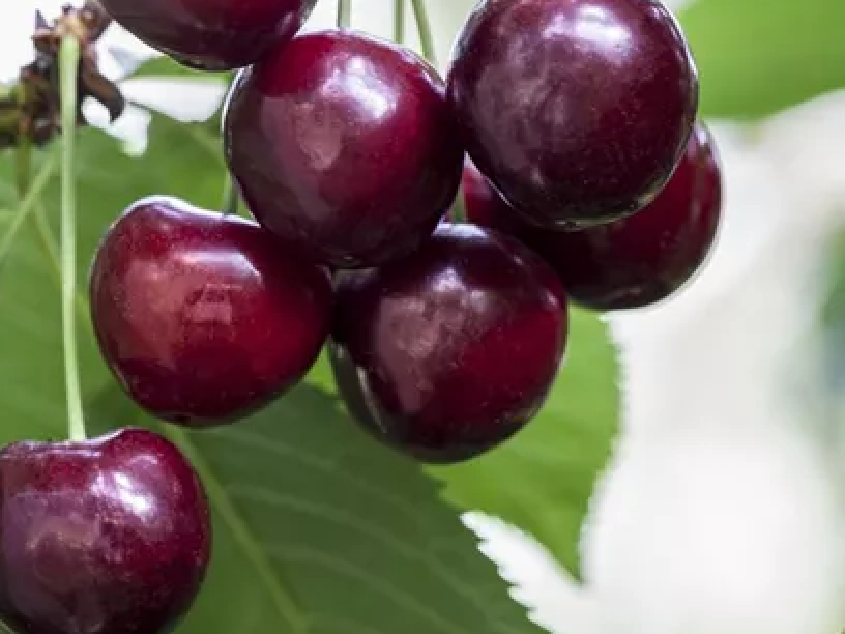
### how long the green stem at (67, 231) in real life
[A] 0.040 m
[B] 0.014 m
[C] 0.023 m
[A]

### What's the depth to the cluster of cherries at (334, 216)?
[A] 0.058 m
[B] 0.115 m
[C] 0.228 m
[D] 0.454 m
[C]

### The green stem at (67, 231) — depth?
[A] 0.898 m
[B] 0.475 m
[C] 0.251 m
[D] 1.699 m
[C]

